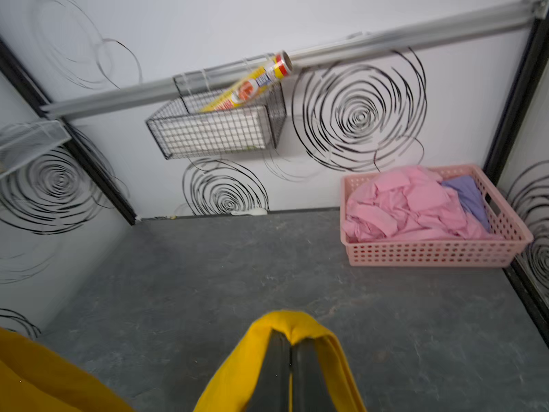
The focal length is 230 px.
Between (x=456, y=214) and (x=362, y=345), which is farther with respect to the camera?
(x=456, y=214)

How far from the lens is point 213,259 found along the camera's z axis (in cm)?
67.8

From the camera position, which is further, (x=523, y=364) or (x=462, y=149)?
(x=462, y=149)

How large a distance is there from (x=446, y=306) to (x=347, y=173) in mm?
378

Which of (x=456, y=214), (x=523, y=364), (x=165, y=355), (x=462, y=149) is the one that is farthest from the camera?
(x=462, y=149)

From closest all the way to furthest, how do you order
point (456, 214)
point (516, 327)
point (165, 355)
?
point (516, 327), point (456, 214), point (165, 355)

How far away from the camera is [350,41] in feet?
1.514

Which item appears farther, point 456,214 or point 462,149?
point 462,149

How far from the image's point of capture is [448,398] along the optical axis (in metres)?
0.331

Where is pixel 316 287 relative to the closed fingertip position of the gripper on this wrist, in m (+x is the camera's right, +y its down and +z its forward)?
(0.091, 0.123, 0.429)

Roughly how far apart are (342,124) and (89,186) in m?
0.882

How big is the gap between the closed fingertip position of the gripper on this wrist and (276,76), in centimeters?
44.8

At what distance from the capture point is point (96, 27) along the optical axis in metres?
0.579

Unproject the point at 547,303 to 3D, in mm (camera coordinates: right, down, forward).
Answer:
(528, 176, 409)

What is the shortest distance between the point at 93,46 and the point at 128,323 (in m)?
0.652

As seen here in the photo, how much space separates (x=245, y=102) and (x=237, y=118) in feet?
0.218

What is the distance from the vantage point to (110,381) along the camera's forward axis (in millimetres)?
504

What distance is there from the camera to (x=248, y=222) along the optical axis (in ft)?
2.470

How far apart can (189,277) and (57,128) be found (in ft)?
1.804

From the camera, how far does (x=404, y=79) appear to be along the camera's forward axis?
0.489 meters

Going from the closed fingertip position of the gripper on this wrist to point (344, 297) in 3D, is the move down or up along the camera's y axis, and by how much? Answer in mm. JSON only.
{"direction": "down", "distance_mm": 133}

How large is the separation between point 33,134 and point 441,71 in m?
1.019

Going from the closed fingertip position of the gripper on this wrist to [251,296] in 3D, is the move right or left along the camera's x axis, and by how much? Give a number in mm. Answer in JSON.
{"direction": "left", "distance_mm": 60}

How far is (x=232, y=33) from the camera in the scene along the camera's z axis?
0.515m

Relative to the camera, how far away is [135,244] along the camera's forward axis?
83.3 cm

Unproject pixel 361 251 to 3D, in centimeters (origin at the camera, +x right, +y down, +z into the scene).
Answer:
(19.2, 9.3, 49.3)

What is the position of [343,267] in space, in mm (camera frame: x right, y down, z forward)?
(166, 137, 542)
